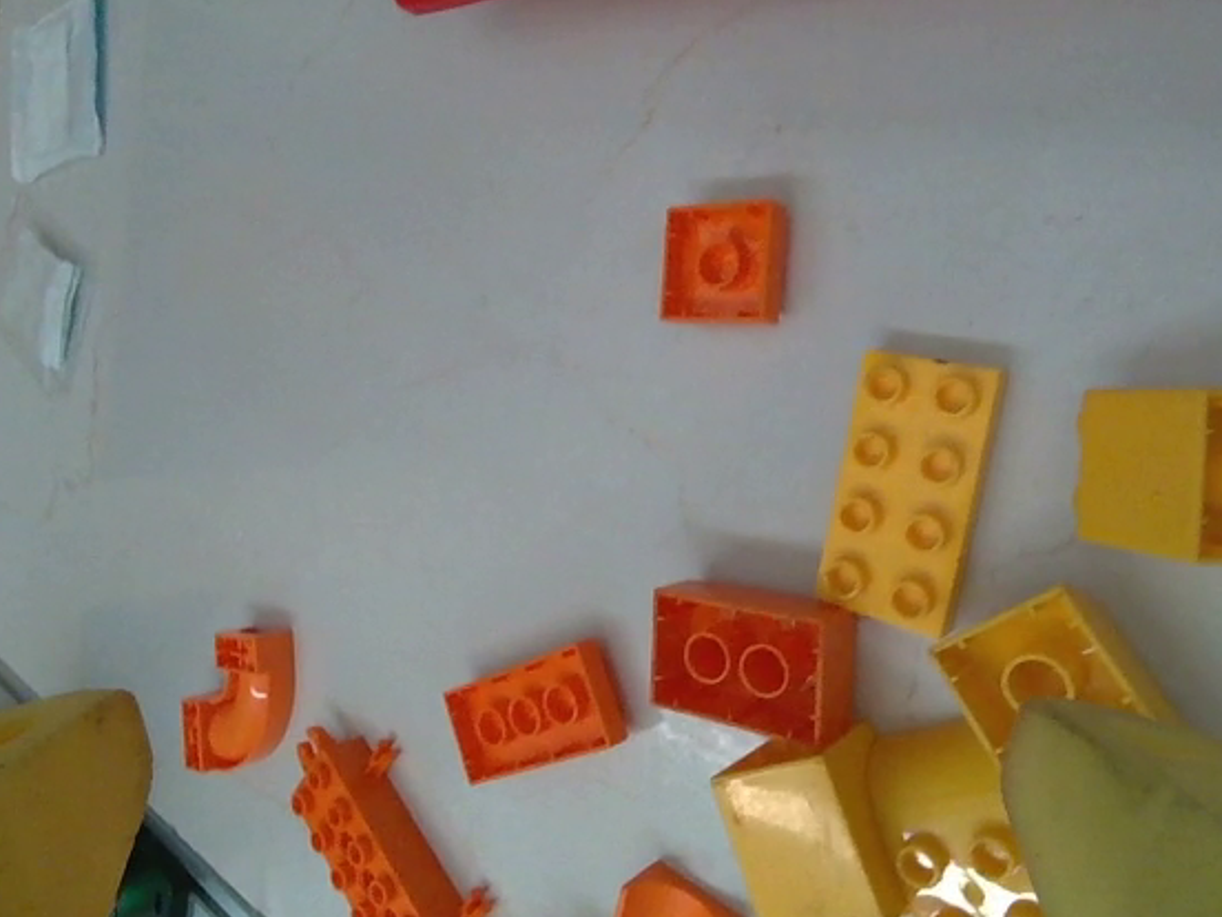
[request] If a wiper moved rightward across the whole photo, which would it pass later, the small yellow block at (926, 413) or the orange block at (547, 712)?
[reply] the small yellow block
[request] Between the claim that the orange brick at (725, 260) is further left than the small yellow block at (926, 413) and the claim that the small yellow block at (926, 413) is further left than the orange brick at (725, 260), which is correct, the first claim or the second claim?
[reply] the first claim
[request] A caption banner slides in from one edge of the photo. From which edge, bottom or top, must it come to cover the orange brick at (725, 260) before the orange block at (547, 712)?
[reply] top
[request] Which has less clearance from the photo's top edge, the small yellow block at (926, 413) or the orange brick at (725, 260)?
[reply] the orange brick
